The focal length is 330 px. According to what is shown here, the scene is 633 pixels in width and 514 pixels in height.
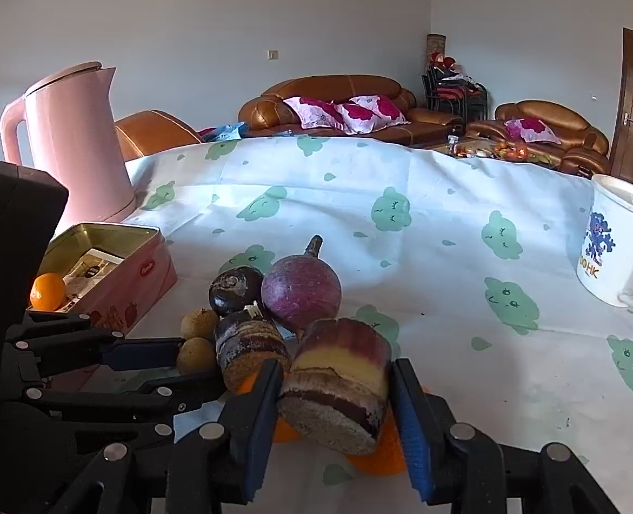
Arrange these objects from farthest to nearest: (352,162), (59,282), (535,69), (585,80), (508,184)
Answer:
(535,69) > (585,80) > (352,162) > (508,184) > (59,282)

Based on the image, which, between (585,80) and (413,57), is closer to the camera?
(585,80)

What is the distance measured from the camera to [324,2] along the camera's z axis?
2.602m

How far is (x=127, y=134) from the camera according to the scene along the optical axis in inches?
47.88

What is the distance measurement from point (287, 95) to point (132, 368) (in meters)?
2.770

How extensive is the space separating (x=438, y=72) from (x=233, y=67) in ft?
8.098

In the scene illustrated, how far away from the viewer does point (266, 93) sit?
2619mm

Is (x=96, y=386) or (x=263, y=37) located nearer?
(x=96, y=386)

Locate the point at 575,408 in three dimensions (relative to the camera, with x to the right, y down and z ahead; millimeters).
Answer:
(152, 87, 136)

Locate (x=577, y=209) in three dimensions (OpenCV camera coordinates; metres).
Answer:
(0.292, -0.061, 0.287)

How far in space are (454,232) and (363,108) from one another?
105.82 inches

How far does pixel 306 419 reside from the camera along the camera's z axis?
0.317 ft

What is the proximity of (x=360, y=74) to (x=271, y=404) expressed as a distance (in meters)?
3.569

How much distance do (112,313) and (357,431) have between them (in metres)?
0.196

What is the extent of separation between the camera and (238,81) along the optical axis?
98.11 inches

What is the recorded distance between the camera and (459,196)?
0.333 m

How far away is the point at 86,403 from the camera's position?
0.313 feet

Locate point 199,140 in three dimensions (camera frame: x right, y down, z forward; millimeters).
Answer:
(-485, -486, 1260)

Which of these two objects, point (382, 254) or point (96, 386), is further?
point (382, 254)

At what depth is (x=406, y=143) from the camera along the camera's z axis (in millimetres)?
2618

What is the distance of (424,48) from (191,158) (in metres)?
4.512

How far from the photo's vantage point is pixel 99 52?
5.430 ft

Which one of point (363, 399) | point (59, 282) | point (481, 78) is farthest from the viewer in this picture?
point (481, 78)
